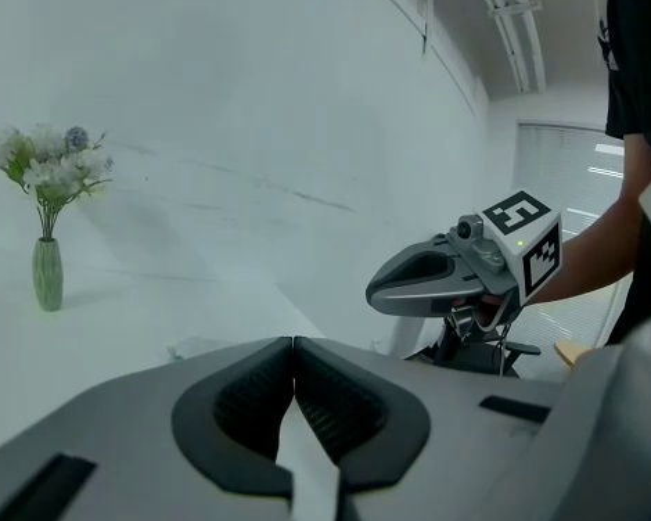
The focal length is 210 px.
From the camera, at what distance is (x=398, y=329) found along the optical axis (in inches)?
62.42

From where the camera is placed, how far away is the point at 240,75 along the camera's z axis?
43.7 centimetres

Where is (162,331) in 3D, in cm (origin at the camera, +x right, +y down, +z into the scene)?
(-30.7, 14.7, 32.6)

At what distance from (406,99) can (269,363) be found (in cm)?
125.1

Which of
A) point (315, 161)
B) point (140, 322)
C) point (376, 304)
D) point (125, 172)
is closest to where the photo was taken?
point (376, 304)

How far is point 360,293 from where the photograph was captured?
109.9 cm

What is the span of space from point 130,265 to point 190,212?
0.232 metres

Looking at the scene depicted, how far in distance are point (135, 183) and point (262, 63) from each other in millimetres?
521

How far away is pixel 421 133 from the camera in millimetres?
1020

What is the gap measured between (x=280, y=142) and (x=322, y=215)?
30.9 cm

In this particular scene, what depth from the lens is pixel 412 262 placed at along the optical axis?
0.225 m

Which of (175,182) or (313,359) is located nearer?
(313,359)

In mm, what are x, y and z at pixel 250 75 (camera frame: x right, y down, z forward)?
(-209, -547, 453)

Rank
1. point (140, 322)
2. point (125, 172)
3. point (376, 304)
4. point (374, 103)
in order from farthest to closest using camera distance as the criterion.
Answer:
point (374, 103)
point (125, 172)
point (140, 322)
point (376, 304)

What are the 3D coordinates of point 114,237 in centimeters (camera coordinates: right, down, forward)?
(-55.5, -4.7, 38.9)

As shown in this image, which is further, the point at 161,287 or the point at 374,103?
the point at 374,103

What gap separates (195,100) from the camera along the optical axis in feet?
1.308

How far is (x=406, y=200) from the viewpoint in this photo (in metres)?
1.092

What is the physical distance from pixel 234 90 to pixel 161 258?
53.5 cm

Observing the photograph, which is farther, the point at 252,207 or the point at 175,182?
the point at 252,207

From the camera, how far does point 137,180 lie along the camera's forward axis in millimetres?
386

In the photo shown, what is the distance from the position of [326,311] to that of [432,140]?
1167 millimetres

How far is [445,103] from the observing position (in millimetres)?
1109
